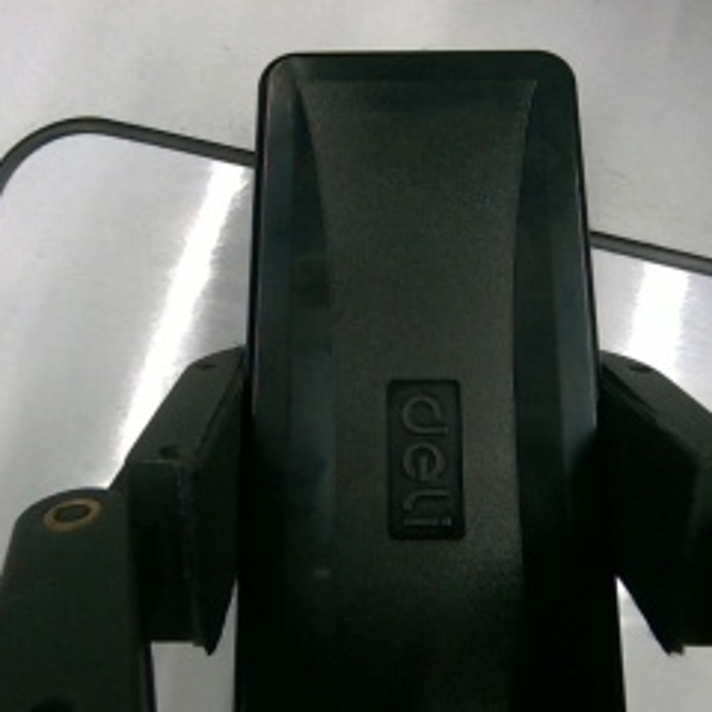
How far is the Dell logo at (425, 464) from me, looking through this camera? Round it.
~0.08 m

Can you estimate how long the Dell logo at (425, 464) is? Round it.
~0.02 m

